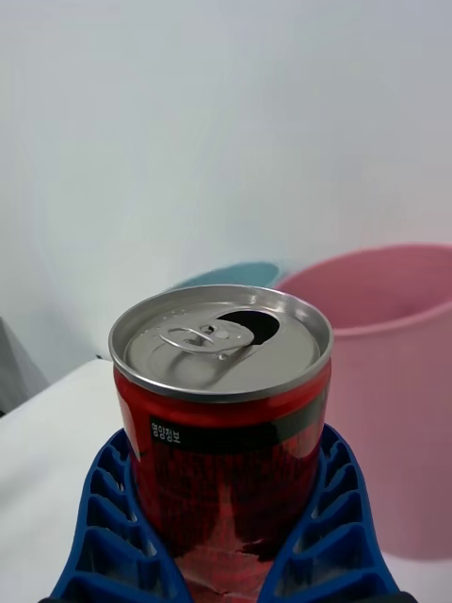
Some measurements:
1. From where this photo was taken, how far away is pixel (393,131)? Answer in inches.
12.2 inches
2. How far is pixel (347,102) to pixel (174,38)? Answer in inches.
8.4 inches
3. distance from camera to pixel (98,130)? Answer in inches.
21.7 inches
4. What's the depth of pixel (71,116) in this frame? Answer in inches.
22.8 inches
5. Is pixel (174,38) nearer the camera than pixel (101,248) is?
Yes
6. Which is the more faraway one, pixel (347,102) or pixel (50,482)?
Pixel (50,482)
